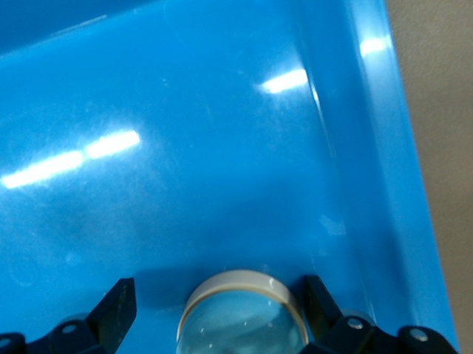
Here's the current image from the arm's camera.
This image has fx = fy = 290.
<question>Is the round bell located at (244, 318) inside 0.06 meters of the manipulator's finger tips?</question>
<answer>Yep</answer>
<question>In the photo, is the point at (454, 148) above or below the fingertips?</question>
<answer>Above</answer>
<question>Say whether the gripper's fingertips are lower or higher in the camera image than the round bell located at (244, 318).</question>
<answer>Higher</answer>
